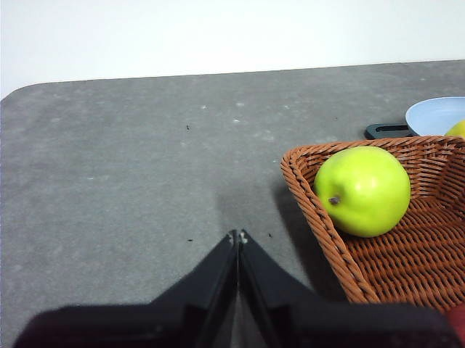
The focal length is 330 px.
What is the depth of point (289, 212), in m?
0.331
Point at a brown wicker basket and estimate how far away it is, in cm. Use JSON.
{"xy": [407, 254], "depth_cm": 26.6}
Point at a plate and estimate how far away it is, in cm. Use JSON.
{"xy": [436, 115], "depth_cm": 48.9}
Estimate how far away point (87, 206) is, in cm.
34.2
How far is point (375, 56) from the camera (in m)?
0.769
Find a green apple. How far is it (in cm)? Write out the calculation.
Location: (363, 190)
Opposite edges: (337, 153), (393, 227)
Apparent span = √((393 − 337)² + (227 − 153)²) = 93 px
Real span ≈ 7.1 cm
Distance = focal length × real span / apparent span = 330 × 7.1 / 93 = 25.2 cm
